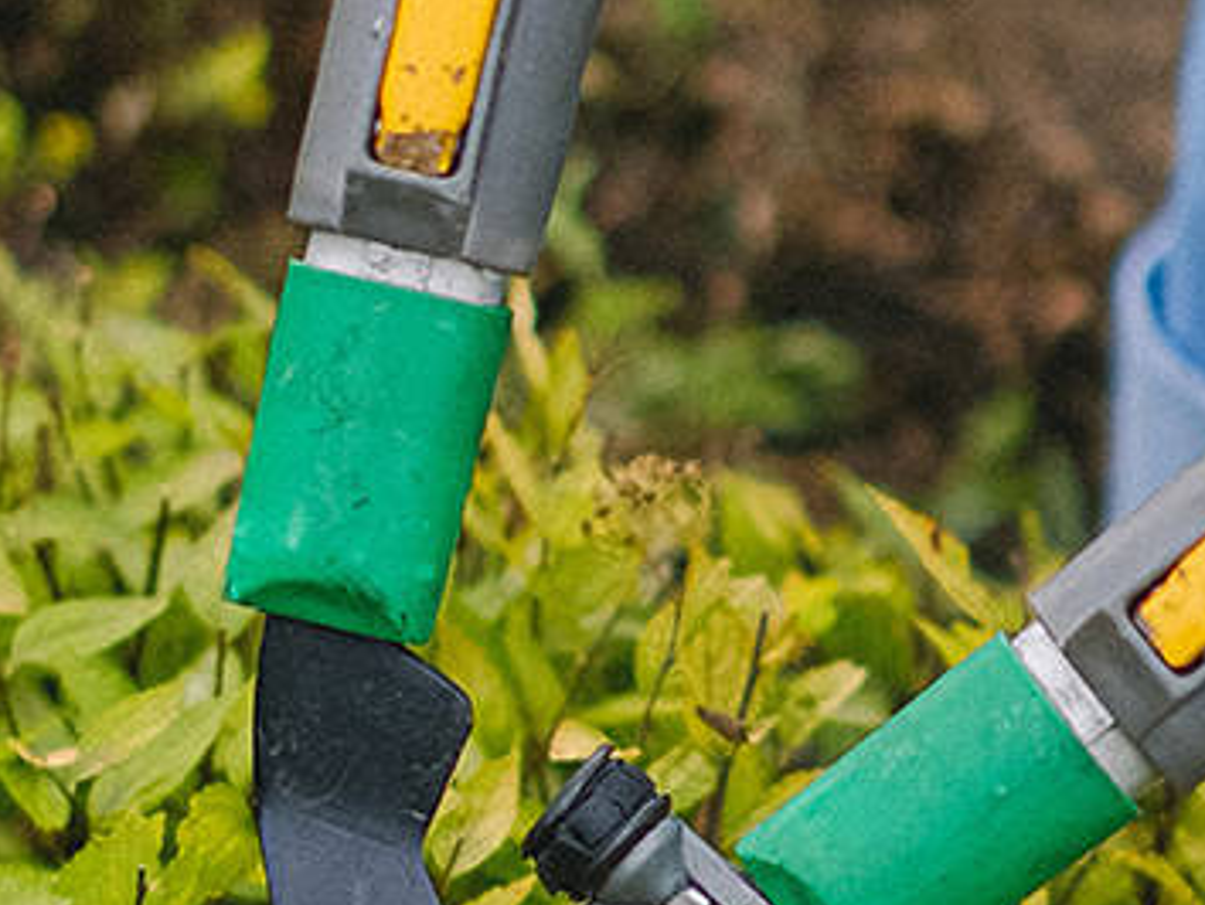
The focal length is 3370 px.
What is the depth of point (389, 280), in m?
0.63
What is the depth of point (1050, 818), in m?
0.63
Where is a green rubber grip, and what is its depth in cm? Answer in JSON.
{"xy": [362, 454], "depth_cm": 63.3}
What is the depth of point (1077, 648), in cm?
62.6
